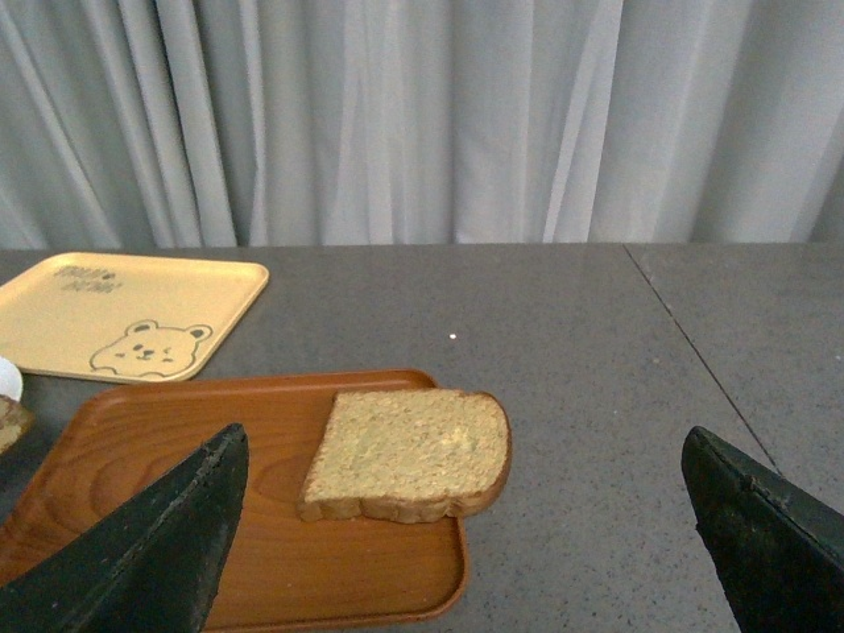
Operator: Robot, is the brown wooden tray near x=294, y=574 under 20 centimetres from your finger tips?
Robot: Nope.
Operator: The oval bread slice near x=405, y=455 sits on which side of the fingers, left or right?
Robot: left
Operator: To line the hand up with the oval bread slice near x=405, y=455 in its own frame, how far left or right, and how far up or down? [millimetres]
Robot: 20 left / 195 down
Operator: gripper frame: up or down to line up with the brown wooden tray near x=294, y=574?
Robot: down
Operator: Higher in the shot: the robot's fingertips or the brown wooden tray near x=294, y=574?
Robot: The robot's fingertips.
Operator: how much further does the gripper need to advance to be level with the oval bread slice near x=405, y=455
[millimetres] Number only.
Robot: 196
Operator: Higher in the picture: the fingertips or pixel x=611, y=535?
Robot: The fingertips.
